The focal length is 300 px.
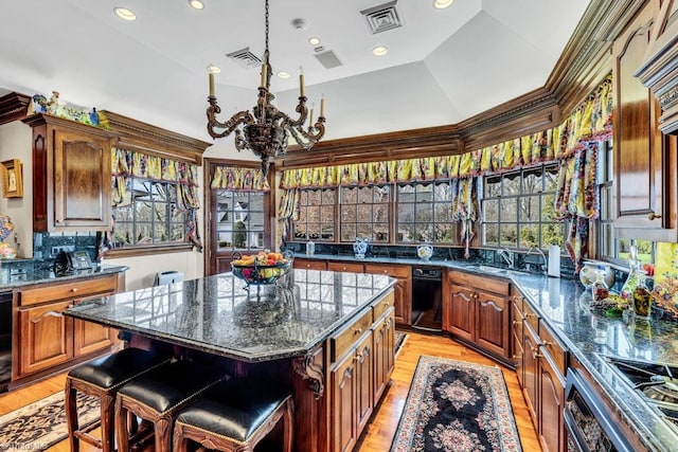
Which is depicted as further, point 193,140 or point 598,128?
point 193,140

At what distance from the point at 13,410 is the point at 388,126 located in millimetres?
5042

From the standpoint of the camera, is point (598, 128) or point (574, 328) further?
point (598, 128)

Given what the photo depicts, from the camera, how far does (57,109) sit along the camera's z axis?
125 inches

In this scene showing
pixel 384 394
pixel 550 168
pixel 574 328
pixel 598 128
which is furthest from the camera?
pixel 550 168

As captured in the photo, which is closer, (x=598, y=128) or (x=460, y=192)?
(x=598, y=128)

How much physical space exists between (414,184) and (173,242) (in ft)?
12.9

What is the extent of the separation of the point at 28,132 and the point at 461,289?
16.9ft

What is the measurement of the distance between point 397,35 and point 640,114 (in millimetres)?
2227

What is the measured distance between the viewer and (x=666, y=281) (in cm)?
170

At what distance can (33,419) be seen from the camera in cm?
228

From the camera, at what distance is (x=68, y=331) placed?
2986 mm

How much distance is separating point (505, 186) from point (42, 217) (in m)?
5.27

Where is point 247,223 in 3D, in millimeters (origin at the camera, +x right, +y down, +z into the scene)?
(-1689, -39, 5570)

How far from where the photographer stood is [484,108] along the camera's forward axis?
3.81m

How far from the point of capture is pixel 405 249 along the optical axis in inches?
187

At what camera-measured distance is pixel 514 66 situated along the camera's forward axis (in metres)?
3.11

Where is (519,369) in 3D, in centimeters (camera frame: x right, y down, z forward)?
(162, 129, 271)

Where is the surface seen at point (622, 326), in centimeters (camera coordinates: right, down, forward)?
(149, 53, 159)

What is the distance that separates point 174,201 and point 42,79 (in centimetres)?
206

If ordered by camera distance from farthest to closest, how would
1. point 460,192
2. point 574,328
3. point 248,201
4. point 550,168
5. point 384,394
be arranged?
point 248,201
point 460,192
point 550,168
point 384,394
point 574,328

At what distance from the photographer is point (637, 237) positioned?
1.43 m

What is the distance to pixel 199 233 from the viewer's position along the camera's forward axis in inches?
200
